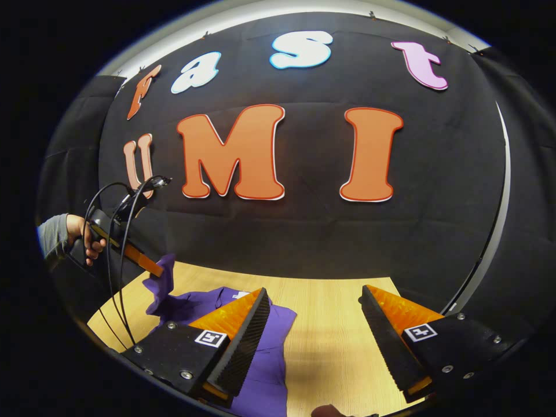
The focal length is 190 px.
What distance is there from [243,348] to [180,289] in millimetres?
686

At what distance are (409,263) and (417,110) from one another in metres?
0.607

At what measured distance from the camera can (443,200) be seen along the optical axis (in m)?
0.423

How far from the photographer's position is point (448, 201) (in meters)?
0.419

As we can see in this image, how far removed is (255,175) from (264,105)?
0.221 meters

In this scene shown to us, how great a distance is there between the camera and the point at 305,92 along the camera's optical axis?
0.398m

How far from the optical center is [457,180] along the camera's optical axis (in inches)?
15.07

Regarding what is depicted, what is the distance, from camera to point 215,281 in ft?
2.184

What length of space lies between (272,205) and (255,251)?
218 millimetres

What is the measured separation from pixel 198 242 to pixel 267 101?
61.1 cm

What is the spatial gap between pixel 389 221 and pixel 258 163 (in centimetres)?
43.8

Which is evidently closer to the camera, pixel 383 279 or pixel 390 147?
pixel 390 147

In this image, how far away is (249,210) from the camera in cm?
56.4

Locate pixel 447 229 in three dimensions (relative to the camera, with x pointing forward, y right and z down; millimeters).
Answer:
(449, 590, 81)

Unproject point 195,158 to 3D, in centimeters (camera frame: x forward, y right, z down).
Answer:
(51.7, -26.0, -17.4)

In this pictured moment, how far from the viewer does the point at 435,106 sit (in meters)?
0.316

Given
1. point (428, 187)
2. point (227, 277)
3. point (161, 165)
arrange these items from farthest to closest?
point (227, 277), point (161, 165), point (428, 187)

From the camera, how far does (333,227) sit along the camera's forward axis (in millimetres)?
543

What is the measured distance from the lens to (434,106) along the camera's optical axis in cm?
31.7

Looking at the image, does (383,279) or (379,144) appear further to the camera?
(383,279)

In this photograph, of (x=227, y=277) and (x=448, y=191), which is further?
(x=227, y=277)

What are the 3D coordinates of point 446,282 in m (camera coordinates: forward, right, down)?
(0.480, 0.701, 0.360)

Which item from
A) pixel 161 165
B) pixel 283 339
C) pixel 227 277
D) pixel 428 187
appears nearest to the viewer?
pixel 283 339
